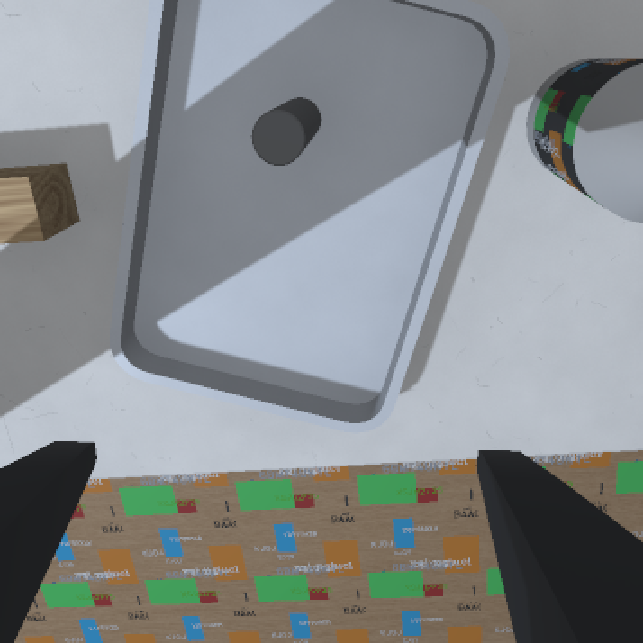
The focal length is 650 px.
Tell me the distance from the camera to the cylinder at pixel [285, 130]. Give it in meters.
I'd say 0.225 m.
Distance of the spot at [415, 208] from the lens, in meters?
The spot at [415, 208] sits about 0.305 m away.
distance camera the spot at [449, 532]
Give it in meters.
1.211 m or so.
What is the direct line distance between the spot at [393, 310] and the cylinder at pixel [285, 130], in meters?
My estimate is 0.127 m.
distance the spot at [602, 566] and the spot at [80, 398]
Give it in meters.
I get 0.334 m.
